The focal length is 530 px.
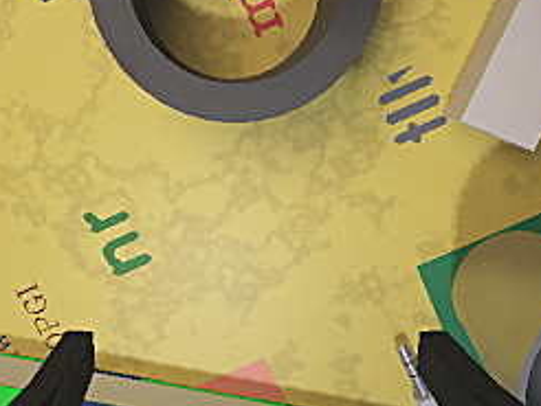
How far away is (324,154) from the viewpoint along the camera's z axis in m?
0.25

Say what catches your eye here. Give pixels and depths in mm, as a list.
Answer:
- block [528,51]: 227 mm
- plug [425,400]: 277 mm

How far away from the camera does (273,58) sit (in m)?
0.23

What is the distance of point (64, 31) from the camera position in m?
0.22

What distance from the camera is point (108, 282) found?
0.836 feet
